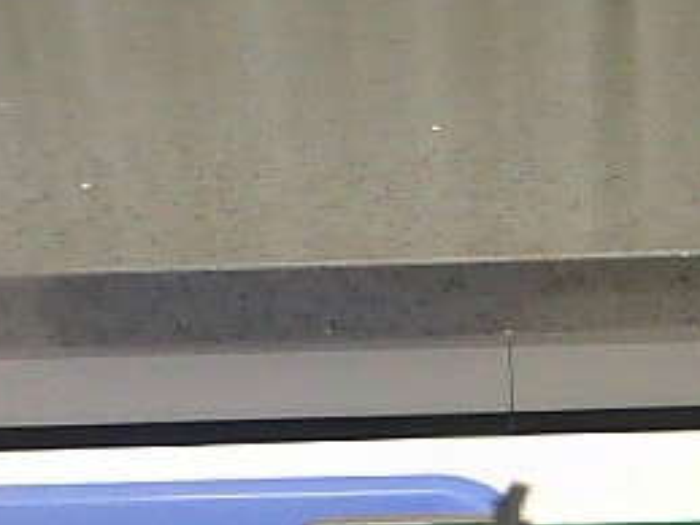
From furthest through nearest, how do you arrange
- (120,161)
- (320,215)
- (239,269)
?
(120,161)
(320,215)
(239,269)

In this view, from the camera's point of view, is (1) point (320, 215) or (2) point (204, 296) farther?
(1) point (320, 215)

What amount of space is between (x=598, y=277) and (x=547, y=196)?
0.286 feet

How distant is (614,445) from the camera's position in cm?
61.9

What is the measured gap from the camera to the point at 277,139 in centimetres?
78.7

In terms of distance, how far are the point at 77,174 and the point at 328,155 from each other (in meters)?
0.137

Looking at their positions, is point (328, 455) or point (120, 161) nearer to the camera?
point (328, 455)

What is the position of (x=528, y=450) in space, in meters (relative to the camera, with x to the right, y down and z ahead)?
(0.085, 0.090, 0.623)

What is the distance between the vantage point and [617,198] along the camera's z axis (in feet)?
2.182

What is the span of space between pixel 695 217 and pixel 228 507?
0.262 meters

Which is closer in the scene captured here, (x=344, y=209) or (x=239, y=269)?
(x=239, y=269)

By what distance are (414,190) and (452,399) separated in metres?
0.115

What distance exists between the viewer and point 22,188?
28.84 inches

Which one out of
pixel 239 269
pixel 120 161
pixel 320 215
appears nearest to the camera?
pixel 239 269

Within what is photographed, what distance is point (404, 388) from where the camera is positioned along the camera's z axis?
64.3 centimetres

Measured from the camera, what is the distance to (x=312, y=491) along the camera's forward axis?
0.551 meters

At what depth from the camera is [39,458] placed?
25.74 inches

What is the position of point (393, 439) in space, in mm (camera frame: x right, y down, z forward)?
(21, 87, 648)

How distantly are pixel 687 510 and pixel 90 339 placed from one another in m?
0.288

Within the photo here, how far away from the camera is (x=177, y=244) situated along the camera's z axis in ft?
2.116

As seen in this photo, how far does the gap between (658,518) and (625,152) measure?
239mm

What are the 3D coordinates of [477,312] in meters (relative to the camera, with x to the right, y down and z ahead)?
(0.059, 0.023, 0.614)

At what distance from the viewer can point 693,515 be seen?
0.562 m
